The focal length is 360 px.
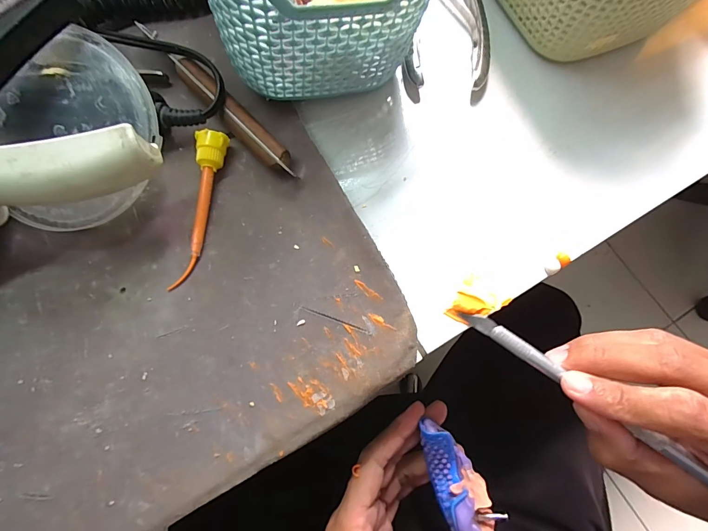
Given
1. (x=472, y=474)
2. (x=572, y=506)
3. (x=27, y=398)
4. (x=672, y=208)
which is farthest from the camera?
(x=672, y=208)

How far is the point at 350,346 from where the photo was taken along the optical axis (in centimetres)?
18.6

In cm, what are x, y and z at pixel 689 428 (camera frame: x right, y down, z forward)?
(13.2, 6.4, 14.1)

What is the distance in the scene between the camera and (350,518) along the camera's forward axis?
0.202m

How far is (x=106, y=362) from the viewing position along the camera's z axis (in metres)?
0.181

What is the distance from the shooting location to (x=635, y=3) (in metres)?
0.189

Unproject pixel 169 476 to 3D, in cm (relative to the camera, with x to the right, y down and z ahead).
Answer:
(-8.7, 9.9, 16.9)

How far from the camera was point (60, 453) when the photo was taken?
6.71 inches

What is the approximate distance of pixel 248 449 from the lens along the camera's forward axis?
0.566ft

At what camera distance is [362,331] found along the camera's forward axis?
18.8 cm

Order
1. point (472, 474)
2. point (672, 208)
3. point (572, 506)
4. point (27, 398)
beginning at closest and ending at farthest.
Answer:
1. point (27, 398)
2. point (472, 474)
3. point (572, 506)
4. point (672, 208)

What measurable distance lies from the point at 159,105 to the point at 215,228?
0.242 ft

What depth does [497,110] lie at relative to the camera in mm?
228

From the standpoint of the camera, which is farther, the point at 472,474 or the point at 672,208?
the point at 672,208

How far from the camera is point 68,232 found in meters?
0.199

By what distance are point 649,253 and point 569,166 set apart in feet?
3.326

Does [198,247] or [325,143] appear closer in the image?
[198,247]

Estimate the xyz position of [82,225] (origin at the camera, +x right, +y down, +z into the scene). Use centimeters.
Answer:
(-14.9, -2.2, 19.8)

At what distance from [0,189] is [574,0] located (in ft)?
0.965

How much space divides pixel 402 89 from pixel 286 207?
108 millimetres

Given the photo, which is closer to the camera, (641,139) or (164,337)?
(164,337)

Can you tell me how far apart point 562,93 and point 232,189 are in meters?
0.214

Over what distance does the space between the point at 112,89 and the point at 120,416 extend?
0.166m
